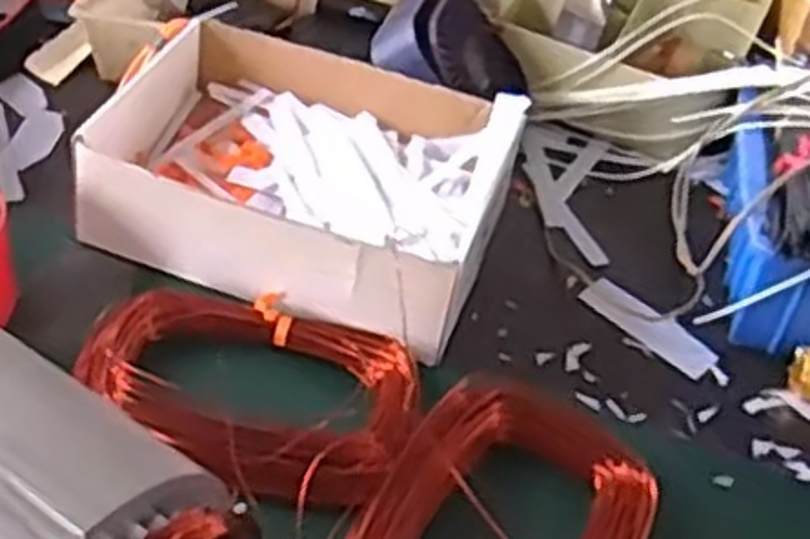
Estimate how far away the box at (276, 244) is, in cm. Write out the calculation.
Edge pixels: (81, 124), (482, 262)
Real span ≈ 27.3 cm
Span in the image = √((482 - 81)² + (262 - 124)²) = 424 px
Focal length ≈ 1100 px
Distance from the camera = focal length · real span / span in the image = 1100 · 27.3 / 424 = 70.8 cm
